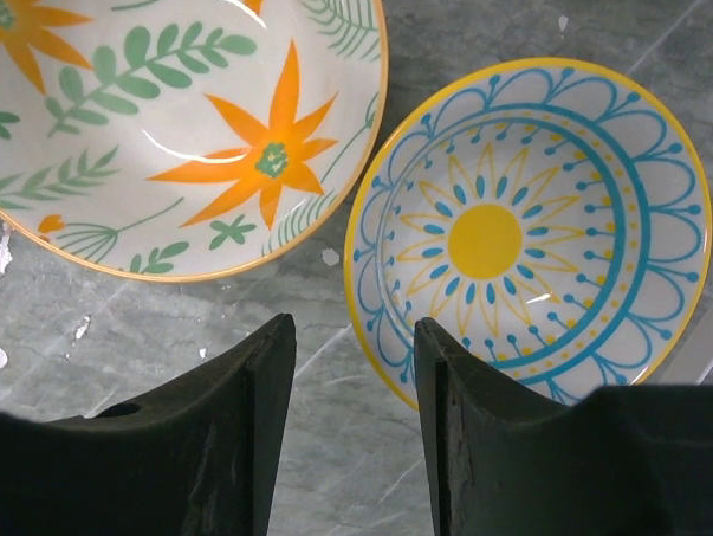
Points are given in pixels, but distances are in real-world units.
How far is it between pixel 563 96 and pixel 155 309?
0.562 ft

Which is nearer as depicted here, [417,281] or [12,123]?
[12,123]

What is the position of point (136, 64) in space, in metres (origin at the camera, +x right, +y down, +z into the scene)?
(-0.075, -0.070, 0.161)

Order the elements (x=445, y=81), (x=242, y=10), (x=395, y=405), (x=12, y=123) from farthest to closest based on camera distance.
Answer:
(x=395, y=405) > (x=445, y=81) > (x=242, y=10) > (x=12, y=123)

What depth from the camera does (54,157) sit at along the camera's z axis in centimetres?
14.4

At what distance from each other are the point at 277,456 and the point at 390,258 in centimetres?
8.1

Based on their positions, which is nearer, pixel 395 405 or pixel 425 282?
pixel 425 282

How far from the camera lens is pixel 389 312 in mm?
163

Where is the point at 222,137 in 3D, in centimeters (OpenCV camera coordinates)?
(-4.8, -4.7, 16.9)

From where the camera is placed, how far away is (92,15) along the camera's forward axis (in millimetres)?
150

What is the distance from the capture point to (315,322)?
0.20 m

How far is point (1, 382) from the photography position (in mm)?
195

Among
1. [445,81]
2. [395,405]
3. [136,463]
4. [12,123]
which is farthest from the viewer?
[395,405]

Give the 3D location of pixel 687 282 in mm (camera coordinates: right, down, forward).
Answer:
(114, 5, 154)

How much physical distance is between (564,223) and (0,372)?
9.39 inches

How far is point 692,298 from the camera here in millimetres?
153

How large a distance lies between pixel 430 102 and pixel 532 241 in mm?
86

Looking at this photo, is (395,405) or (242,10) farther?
(395,405)

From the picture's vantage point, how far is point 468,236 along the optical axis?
0.19m

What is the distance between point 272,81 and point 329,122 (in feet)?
0.11

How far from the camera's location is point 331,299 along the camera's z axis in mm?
200

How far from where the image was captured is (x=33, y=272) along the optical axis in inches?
7.29

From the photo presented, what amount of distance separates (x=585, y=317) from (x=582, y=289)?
0.038ft
